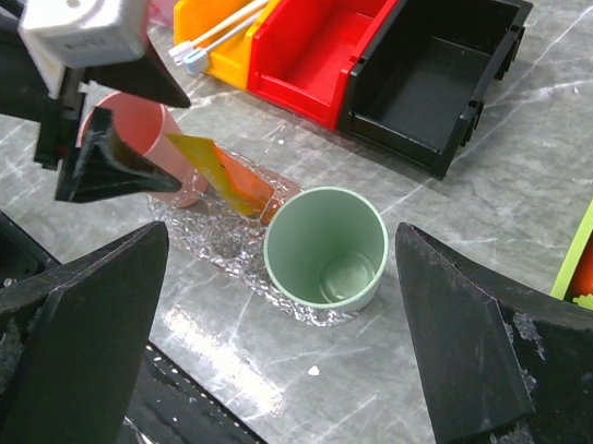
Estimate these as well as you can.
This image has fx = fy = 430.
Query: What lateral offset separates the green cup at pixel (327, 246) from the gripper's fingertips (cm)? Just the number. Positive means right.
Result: 3.5
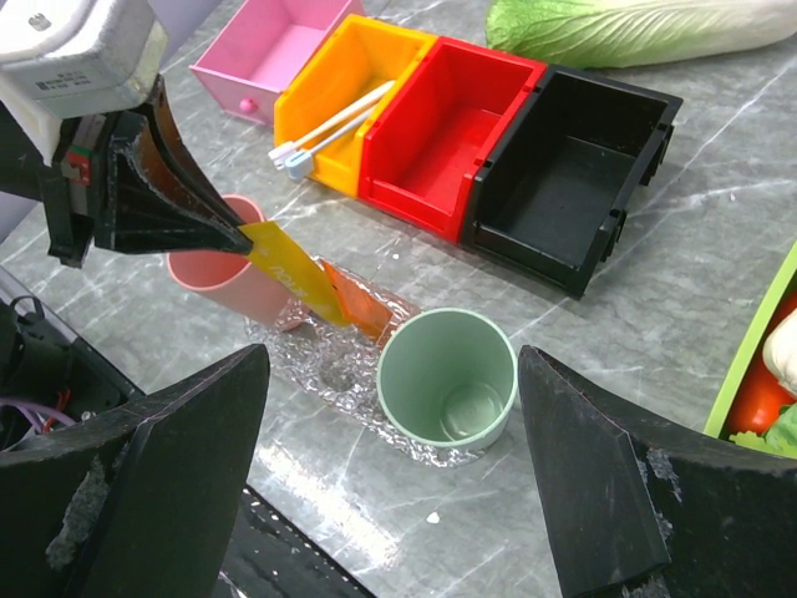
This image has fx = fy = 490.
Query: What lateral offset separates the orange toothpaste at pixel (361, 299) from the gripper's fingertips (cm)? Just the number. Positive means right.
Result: -2.8
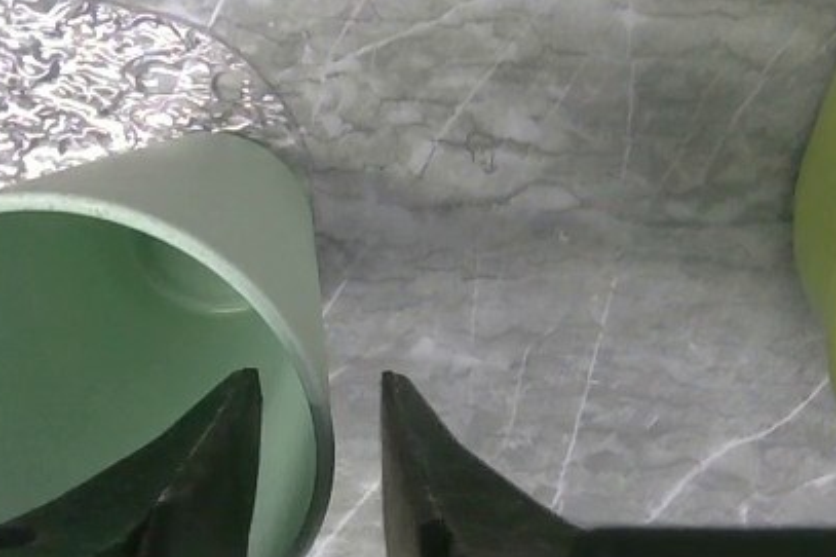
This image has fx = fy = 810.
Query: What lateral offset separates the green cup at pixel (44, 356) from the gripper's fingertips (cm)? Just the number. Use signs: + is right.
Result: -6.6
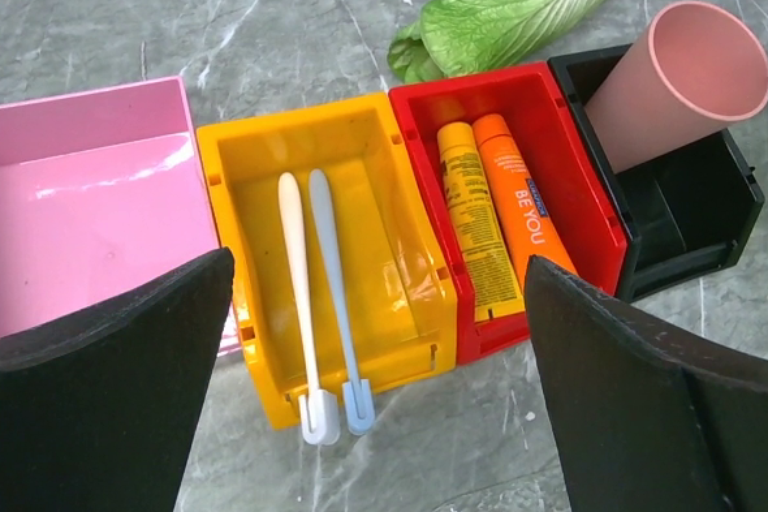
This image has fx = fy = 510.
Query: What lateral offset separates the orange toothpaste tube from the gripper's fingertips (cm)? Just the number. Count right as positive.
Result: 9.0
